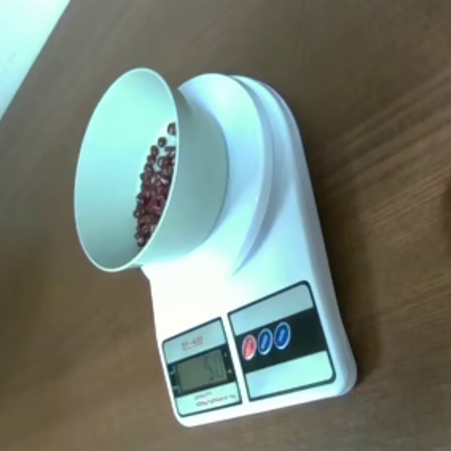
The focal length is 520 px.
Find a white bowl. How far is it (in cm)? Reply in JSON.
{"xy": [141, 105], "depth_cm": 33.5}
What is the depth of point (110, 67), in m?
0.520
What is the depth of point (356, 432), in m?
0.276
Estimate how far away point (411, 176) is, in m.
0.262
